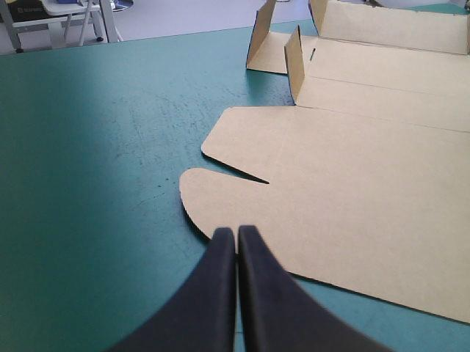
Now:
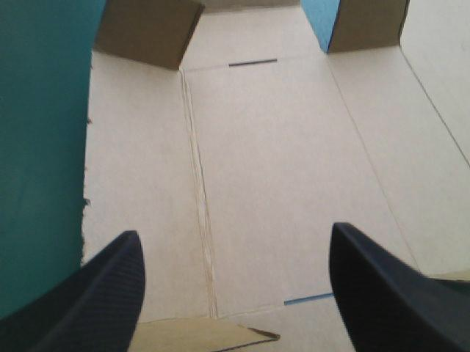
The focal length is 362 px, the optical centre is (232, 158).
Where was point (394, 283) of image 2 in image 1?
on the gripper
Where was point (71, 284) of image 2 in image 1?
on the gripper
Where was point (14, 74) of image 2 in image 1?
out of view
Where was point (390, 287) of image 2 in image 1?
on the gripper
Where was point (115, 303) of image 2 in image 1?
on the gripper
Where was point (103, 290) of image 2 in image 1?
on the gripper
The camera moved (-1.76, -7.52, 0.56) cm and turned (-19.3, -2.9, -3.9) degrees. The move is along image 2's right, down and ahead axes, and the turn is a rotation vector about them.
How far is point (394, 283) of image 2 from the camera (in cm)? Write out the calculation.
Match in image 1: it moves with the camera, so can't triangulate
Estimated depth ~ 8.0 cm
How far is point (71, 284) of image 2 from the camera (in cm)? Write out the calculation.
Match in image 1: it moves with the camera, so can't triangulate
Estimated depth ~ 8.5 cm
